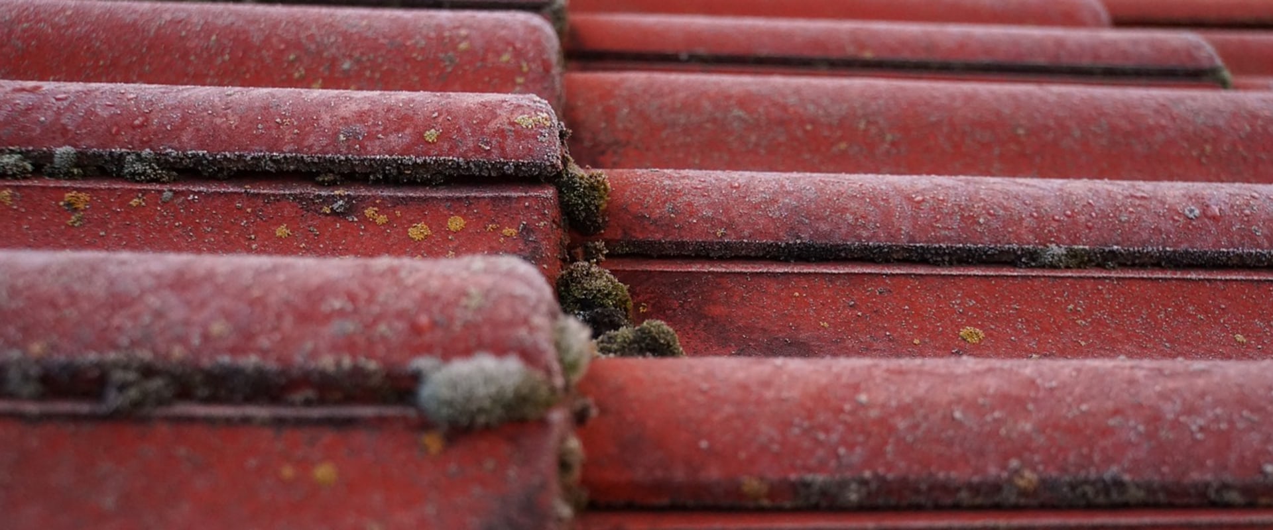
how big is the green moss clump at x=642, y=341 lengthwise
Use centimetres. A rough figure will do. Number only.
Answer: 3
What length does the grey lichen patch at x=484, y=391 have, in centimetres? A rough figure will do. Number only.
Answer: 4
Say the depth of the green moss clump at x=642, y=341. Use centimetres. A rough figure will do. Number only.
Answer: 35
How far are the grey lichen patch at x=484, y=391 and the green moss clump at x=642, y=341 from each other, in centimetres? A rough figure will do. Number only.
Answer: 9
